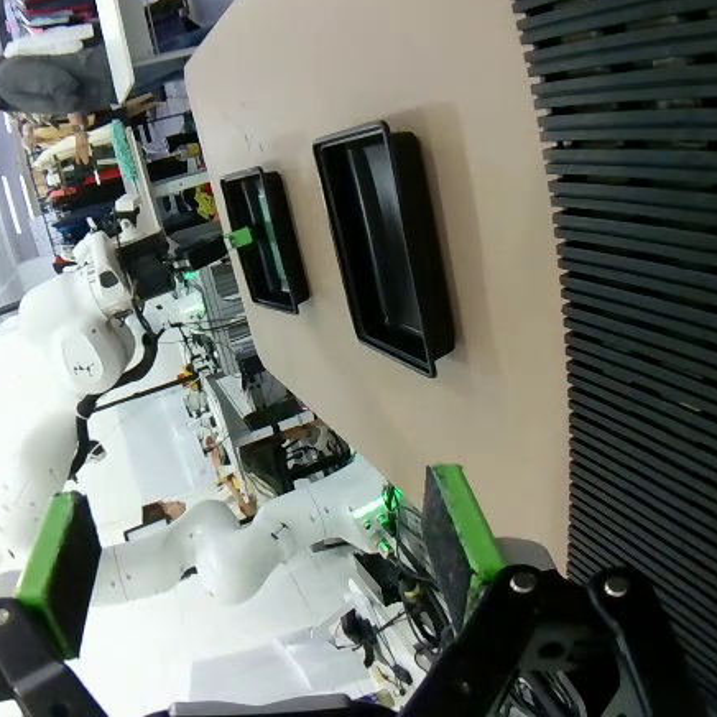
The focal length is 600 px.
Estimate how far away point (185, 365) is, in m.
3.099
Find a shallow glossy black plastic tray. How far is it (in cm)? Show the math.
Position in the image: (254, 194)
Opposite edges: (248, 169), (283, 312)
Size in pixels = √((283 − 248)² + (312 − 169)²) = 147 px
Real size ≈ 20.1 cm
Distance from the camera = focal length × real size ÷ size in pixels = 600 × 20.1 ÷ 147 = 82.0 cm
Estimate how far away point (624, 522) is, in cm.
27.8
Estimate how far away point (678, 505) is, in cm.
23.8
